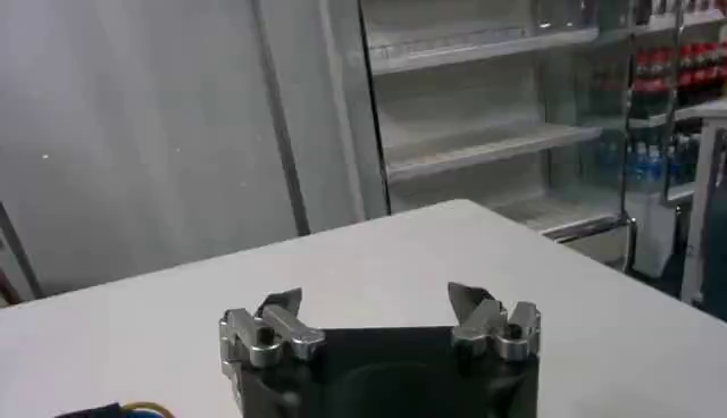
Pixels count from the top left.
(1) What distance is pixel column 465, row 189 from the camera at (m)?
Solution: It's roughly 1.78 metres from the lens.
(2) Tell which is farther away: pixel column 268, row 155 or pixel column 591, row 217.
Solution: Pixel column 268, row 155, I'd say.
(3) Which is farther from the spot the photo was taken from, pixel column 611, row 67 or pixel column 242, row 101?
Solution: Farther: pixel column 242, row 101
(4) Depth of pixel column 569, row 157 from the viewer (m)?
Solution: Pixel column 569, row 157 sits about 1.71 metres away.
(5) camera to pixel column 93, row 278 distance pls
(Unit: m)
Solution: Approximately 1.79 metres.
